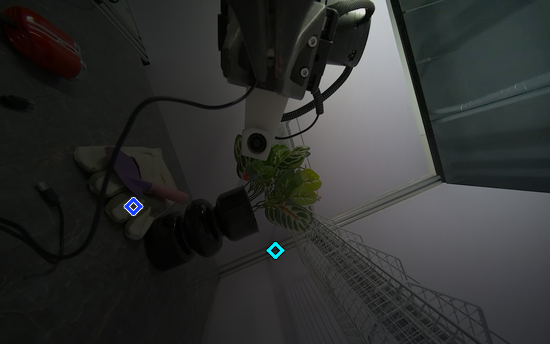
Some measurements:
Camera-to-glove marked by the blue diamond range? approx. 30.2 cm
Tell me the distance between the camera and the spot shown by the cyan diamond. approx. 72.0 cm
